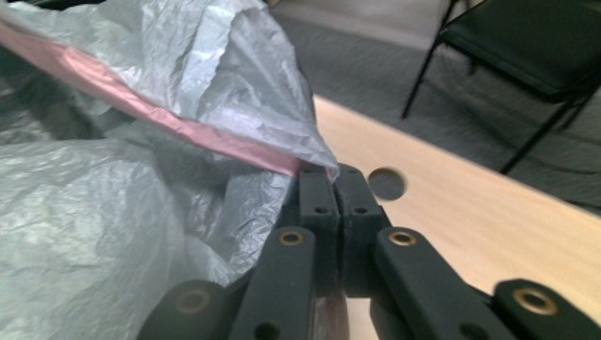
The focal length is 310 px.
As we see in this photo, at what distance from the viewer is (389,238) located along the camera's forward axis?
0.068 metres

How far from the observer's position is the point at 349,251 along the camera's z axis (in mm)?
78

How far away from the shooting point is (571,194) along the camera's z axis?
3.436ft

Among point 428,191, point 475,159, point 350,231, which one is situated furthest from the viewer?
point 475,159

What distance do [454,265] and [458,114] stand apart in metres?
1.108

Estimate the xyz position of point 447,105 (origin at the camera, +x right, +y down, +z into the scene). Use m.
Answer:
(0.625, -0.271, 1.304)

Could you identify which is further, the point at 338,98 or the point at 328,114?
the point at 338,98

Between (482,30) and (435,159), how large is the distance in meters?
0.741

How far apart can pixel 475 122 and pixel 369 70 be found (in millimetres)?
531

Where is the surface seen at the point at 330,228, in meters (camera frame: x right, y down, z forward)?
(0.008, 0.015, 0.077)

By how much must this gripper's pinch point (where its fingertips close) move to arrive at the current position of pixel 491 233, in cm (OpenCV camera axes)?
(21.0, 6.7, 23.9)

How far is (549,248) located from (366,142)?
24.2 centimetres

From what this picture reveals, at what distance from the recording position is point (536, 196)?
369 millimetres

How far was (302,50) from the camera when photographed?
5.305ft

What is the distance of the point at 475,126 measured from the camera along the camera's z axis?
1.230 m

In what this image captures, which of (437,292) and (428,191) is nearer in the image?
(437,292)

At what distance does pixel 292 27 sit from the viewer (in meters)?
1.734

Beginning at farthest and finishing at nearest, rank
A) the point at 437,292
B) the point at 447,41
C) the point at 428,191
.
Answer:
the point at 447,41
the point at 428,191
the point at 437,292

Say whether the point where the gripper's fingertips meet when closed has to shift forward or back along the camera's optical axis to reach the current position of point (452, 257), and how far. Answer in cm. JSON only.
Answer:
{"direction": "forward", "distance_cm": 22.9}

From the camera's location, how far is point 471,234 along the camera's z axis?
35.3 cm

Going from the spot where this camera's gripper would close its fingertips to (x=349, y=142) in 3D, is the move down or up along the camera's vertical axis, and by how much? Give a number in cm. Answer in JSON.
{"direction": "up", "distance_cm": 4.5}

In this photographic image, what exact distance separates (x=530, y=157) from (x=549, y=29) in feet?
1.524

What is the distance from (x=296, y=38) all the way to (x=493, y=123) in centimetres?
105.5

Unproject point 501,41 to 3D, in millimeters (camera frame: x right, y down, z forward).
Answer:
(579, -368, 880)

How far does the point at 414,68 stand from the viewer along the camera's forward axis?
1.446m

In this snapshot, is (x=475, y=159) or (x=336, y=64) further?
(x=336, y=64)

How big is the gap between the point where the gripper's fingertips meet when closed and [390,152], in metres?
0.334
